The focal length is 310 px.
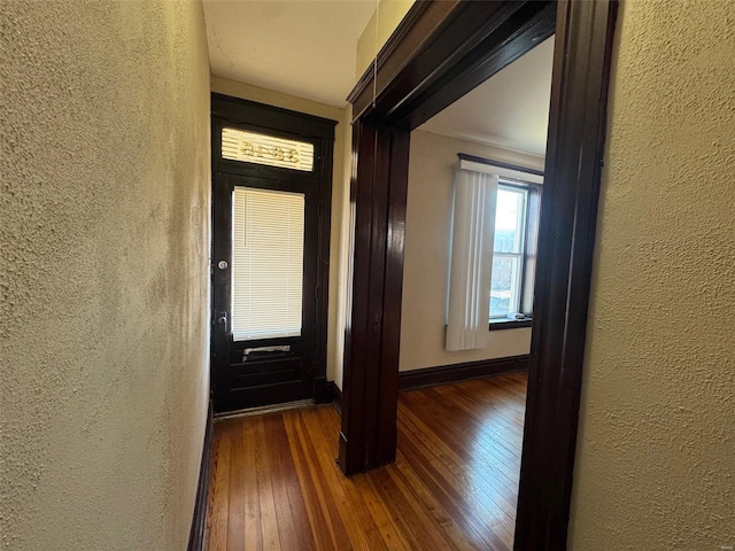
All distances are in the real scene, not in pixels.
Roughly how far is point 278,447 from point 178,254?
166 centimetres

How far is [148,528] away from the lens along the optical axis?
649 millimetres

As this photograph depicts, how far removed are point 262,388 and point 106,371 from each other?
7.44 feet

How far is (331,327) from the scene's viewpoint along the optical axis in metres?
2.71

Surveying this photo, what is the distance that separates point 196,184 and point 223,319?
50.2 inches

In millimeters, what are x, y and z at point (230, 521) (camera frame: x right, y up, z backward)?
(-678, -1217, -1513)

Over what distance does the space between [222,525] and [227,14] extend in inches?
103

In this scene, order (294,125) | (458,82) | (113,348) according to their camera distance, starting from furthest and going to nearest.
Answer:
(294,125) > (458,82) > (113,348)

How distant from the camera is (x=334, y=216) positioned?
2.63 meters

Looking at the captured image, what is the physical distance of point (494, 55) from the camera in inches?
41.7

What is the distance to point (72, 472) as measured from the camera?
0.36 m

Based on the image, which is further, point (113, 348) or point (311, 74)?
point (311, 74)

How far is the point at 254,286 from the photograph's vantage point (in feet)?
7.95

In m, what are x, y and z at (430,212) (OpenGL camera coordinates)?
(0.62, 0.62, -3.03)

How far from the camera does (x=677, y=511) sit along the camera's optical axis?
49cm

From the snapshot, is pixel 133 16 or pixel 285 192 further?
pixel 285 192

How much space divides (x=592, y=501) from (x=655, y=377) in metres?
0.29

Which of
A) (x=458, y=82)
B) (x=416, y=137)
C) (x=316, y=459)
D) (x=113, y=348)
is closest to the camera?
(x=113, y=348)

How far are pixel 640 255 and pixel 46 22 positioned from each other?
0.84m

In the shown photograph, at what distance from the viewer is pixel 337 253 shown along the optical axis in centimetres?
267

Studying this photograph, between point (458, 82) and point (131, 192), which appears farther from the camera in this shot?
point (458, 82)

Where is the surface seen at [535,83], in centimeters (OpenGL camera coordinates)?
(113, 129, -205)

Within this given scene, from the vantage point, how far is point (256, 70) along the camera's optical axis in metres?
2.12
